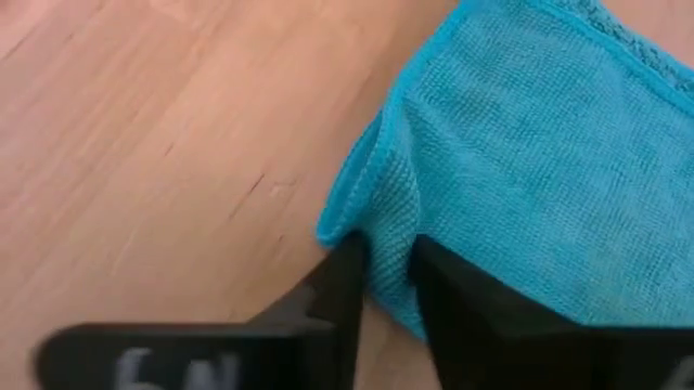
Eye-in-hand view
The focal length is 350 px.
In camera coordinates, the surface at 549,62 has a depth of 125 millimeters.
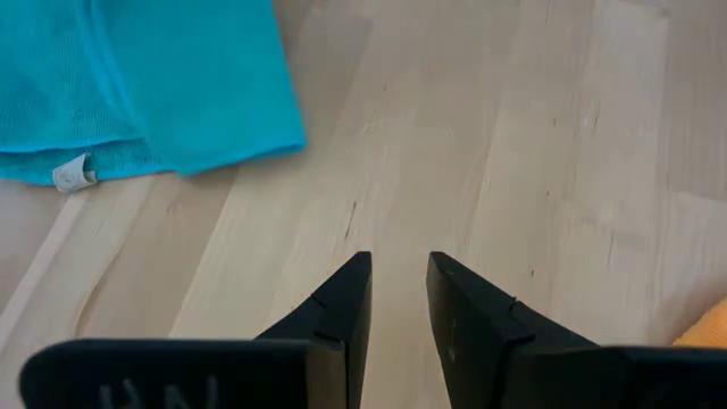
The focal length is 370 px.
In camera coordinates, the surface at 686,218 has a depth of 201 millimeters.
